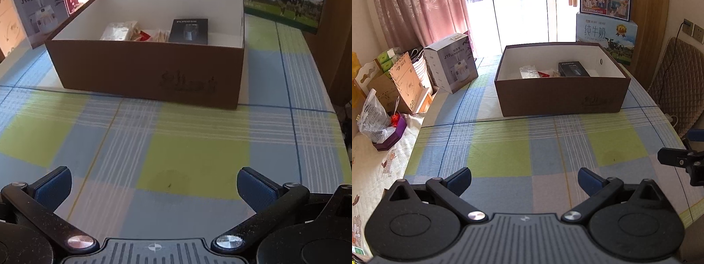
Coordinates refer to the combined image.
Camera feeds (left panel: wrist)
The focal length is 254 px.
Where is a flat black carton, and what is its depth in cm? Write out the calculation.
Location: (189, 31)
Endpoints: (170, 30), (208, 31)
Apparent span = sqrt((208 - 170)^2 + (31 - 30)^2) = 38 px
True span ≈ 7.9 cm
Depth = focal length * true span / apparent span = 254 * 7.9 / 38 = 52.8 cm
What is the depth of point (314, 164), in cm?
30.9
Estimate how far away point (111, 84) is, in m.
0.45
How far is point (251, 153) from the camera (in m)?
0.34
